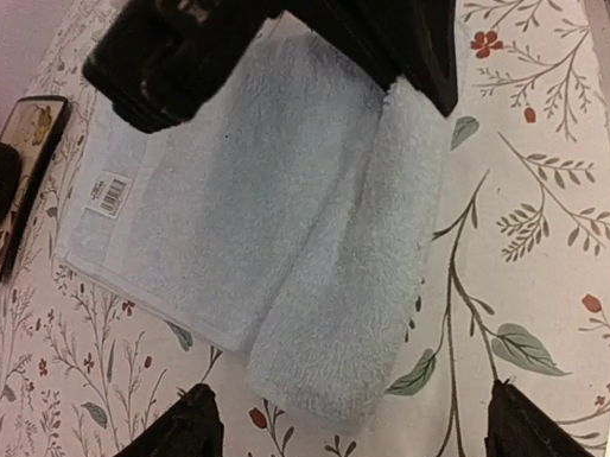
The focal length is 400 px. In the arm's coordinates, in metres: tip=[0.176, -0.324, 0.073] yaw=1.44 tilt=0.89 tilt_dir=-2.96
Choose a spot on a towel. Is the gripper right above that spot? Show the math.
Towel: pixel (265, 223)
Spot straight below the gripper: (413, 387)
Offset right in the picture ≈ -0.066 m
Offset up in the picture ≈ 0.075 m
Picture right, in the arm's axes = (cos(yaw), sin(yaw)) = (cos(1.44), sin(1.44)) = (0.130, 0.991)
Picture up, in the arm's axes = (-sin(yaw), cos(yaw)) = (-0.991, 0.130)
Move = offset right × picture right + offset up × picture up = -0.066 × (0.130, 0.991) + 0.075 × (-0.991, 0.130) = (-0.083, -0.056) m
Target = tip + move = (0.176, -0.324) + (-0.083, -0.056) = (0.093, -0.380) m
Length of the move = √((-0.083)² + (-0.056)²) = 0.100 m
Lined up (within 0.02 m)? 0.100 ≥ 0.02, so no
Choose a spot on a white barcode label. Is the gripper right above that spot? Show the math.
White barcode label: pixel (112, 188)
Spot straight below the gripper: (413, 387)
Offset right in the picture ≈ -0.199 m
Offset up in the picture ≈ 0.115 m
Picture right, in the arm's axes = (cos(yaw), sin(yaw)) = (cos(1.44), sin(1.44)) = (0.130, 0.991)
Picture up, in the arm's axes = (-sin(yaw), cos(yaw)) = (-0.991, 0.130)
Move = offset right × picture right + offset up × picture up = -0.199 × (0.130, 0.991) + 0.115 × (-0.991, 0.130) = (-0.140, -0.182) m
Target = tip + move = (0.176, -0.324) + (-0.140, -0.182) = (0.036, -0.506) m
Length of the move = √((-0.140)² + (-0.182)²) = 0.230 m
Lined up (within 0.02 m)? 0.230 ≥ 0.02, so no
